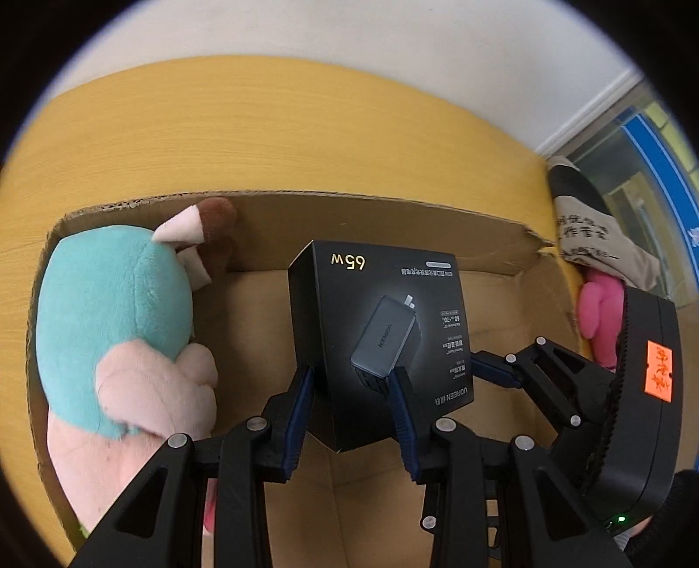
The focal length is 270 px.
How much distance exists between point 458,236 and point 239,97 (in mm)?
292

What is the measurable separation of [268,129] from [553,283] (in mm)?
347

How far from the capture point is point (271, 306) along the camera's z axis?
0.18 meters

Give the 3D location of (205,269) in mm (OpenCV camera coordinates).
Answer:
(-80, -17, 133)

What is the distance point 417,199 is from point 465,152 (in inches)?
7.64

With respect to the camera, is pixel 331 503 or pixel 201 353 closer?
pixel 201 353

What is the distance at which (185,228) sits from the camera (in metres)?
0.10

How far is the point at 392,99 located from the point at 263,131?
24.0cm

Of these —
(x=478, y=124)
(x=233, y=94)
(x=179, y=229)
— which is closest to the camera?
(x=179, y=229)

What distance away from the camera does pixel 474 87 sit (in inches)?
15.36

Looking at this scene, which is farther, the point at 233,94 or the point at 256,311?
the point at 233,94

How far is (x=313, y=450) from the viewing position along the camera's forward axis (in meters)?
0.16

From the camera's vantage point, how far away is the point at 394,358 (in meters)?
0.11

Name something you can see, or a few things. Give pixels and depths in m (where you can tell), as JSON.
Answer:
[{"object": "black rectangular charger box", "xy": [375, 336], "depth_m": 0.117}, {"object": "teal-and-pink plush toy", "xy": [118, 315]}, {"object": "yellow wooden desk", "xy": [262, 131], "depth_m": 0.227}, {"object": "open brown cardboard carton", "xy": [393, 219], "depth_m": 0.161}, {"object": "folded cloth", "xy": [598, 237]}]

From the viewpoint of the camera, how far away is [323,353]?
109 mm

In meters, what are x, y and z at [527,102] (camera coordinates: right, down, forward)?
(0.427, -0.475, 0.404)

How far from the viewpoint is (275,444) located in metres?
0.07

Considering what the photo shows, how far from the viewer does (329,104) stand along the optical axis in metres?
0.28
